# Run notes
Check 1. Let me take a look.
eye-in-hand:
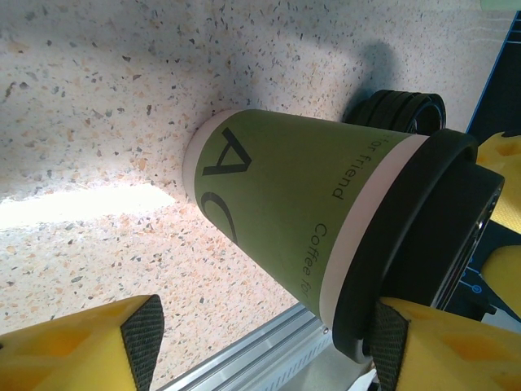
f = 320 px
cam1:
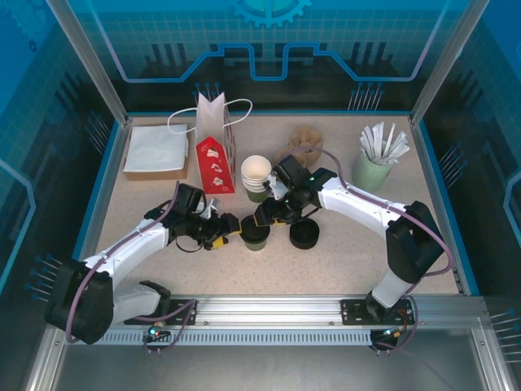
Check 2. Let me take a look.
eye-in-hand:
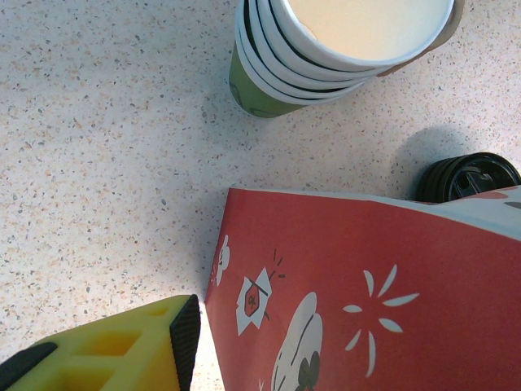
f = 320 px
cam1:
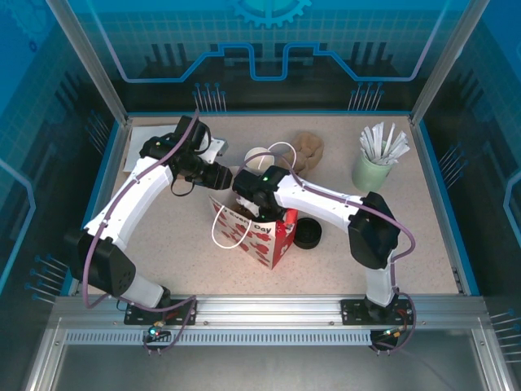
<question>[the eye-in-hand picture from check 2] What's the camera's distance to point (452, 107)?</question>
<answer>0.353 m, roughly.</answer>
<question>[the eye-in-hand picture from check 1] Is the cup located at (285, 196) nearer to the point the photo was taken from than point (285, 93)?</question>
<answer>yep</answer>
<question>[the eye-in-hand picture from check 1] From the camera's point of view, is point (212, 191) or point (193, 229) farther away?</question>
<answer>It's point (193, 229).</answer>
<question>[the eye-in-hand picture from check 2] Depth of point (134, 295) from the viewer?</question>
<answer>Its depth is about 0.273 m.</answer>
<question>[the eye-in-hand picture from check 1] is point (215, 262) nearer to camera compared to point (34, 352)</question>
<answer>nope</answer>
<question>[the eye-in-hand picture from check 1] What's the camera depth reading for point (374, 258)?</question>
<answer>0.083 m, roughly.</answer>
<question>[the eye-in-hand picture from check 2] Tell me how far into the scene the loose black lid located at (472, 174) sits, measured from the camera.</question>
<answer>I'd say 0.307 m.</answer>
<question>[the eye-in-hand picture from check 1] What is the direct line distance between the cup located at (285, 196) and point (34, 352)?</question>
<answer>I'd say 0.076 m.</answer>
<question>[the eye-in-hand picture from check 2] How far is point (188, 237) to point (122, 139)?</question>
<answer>I'd say 0.101 m.</answer>
